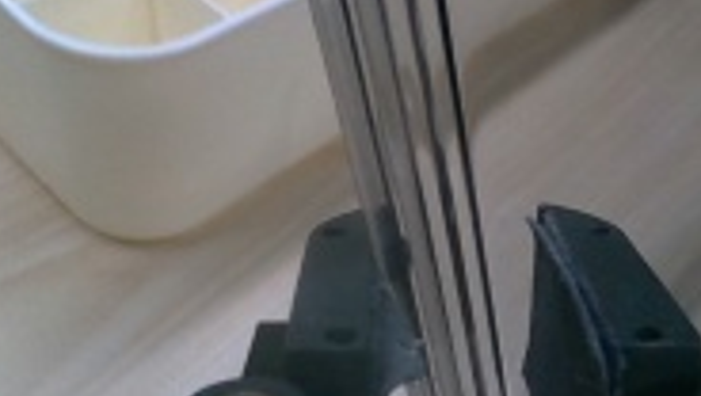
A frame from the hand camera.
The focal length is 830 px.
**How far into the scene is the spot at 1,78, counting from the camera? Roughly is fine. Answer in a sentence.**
The spot at 1,78 lies at roughly 8 inches from the camera.

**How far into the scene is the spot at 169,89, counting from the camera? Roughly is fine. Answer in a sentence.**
The spot at 169,89 lies at roughly 7 inches from the camera.

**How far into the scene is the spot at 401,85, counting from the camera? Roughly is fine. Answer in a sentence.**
The spot at 401,85 lies at roughly 3 inches from the camera.

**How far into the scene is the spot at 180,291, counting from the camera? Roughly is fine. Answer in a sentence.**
The spot at 180,291 lies at roughly 9 inches from the camera.

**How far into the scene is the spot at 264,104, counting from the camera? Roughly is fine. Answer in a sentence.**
The spot at 264,104 lies at roughly 9 inches from the camera.

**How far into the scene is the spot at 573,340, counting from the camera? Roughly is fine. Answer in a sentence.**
The spot at 573,340 lies at roughly 3 inches from the camera.

